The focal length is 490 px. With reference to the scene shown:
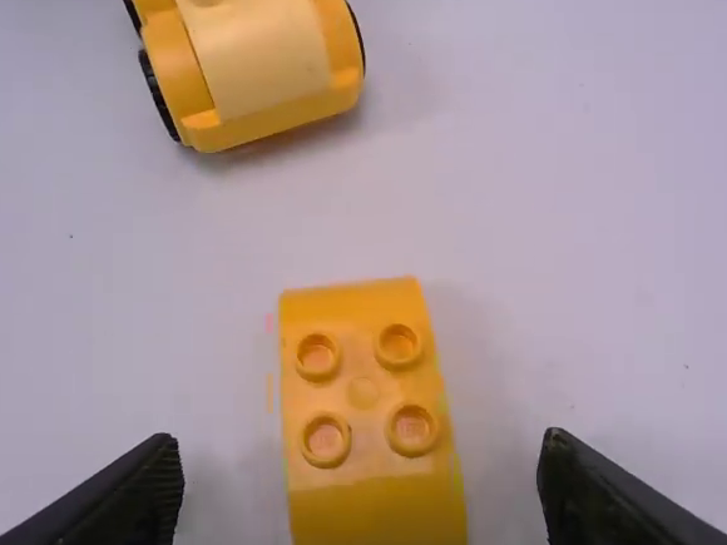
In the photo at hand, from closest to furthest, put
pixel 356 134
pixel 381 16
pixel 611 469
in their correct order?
pixel 611 469 → pixel 356 134 → pixel 381 16

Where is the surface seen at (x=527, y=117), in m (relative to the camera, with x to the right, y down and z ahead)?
(0.052, -0.049, 0.157)

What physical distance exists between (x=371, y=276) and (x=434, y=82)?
0.252 feet

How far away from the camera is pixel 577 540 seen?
81mm

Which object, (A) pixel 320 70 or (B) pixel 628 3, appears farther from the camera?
(B) pixel 628 3

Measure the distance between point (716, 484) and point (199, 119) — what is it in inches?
5.83

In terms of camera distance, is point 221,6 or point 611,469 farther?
point 221,6

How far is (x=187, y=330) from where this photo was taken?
0.12 meters

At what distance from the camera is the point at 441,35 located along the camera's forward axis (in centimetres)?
17.6

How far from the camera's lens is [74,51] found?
0.17 meters

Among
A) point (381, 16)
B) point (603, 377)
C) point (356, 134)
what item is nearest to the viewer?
point (603, 377)

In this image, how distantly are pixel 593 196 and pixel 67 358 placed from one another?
14.7 cm

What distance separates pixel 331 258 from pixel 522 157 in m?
0.07

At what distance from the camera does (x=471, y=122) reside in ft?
0.51

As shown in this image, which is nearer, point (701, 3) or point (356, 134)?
point (356, 134)

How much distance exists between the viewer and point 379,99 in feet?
0.53

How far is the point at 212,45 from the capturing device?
12.1 centimetres

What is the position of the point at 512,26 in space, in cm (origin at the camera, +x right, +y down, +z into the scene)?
(5.4, -8.9, 17.9)

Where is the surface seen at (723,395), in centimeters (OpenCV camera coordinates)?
(8.4, 2.9, 11.4)

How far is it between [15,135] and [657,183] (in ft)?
0.65

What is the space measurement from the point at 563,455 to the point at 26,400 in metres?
0.12

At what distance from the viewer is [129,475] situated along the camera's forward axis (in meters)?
0.08

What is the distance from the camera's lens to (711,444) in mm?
109
